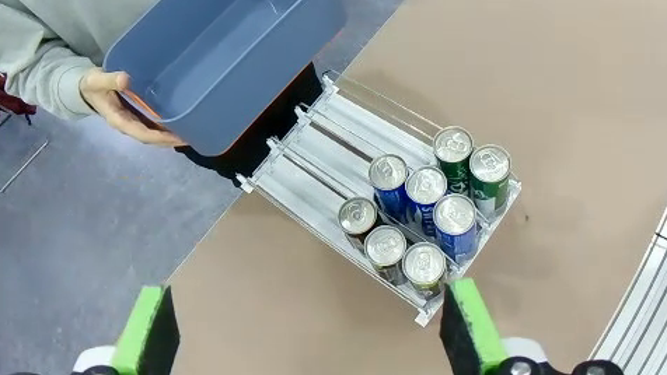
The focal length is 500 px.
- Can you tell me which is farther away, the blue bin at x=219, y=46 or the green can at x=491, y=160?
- The blue bin is farther.
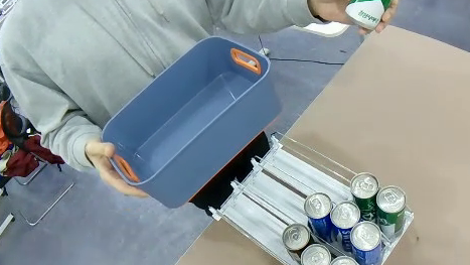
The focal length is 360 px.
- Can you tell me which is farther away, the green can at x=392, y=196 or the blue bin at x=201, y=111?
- The blue bin is farther.
